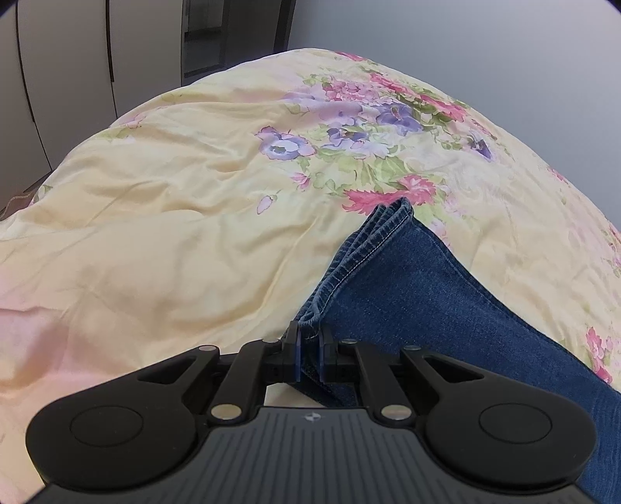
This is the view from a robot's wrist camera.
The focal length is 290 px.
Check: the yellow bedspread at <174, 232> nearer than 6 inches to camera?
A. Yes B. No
B
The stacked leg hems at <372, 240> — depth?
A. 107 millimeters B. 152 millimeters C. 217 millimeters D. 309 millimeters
C
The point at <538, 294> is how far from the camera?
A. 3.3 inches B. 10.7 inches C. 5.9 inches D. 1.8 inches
B
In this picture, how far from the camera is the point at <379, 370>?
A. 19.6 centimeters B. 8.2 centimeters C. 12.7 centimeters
B
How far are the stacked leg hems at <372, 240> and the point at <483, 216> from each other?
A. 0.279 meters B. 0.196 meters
B
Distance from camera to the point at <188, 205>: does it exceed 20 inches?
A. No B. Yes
A
